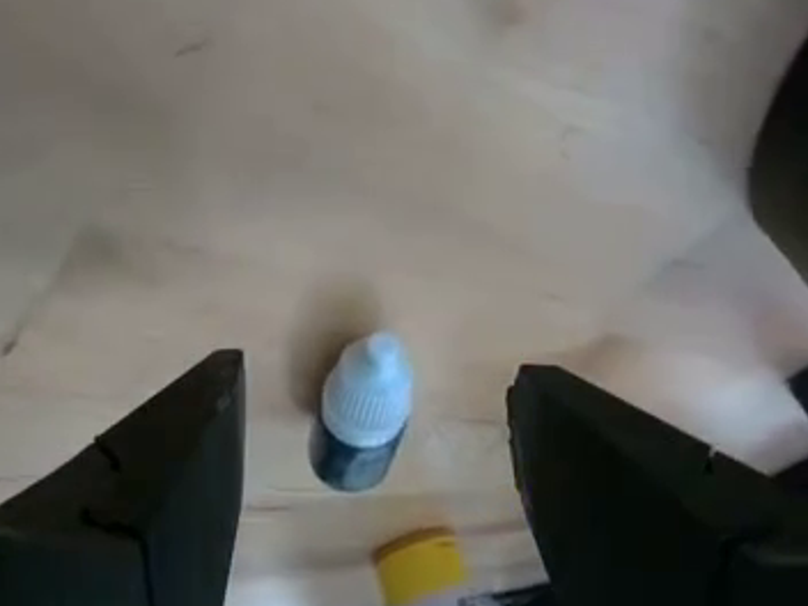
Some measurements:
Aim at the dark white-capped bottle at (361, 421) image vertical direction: down
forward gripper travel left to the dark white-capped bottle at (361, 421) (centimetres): 2.8
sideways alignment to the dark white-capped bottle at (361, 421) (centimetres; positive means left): +0.2
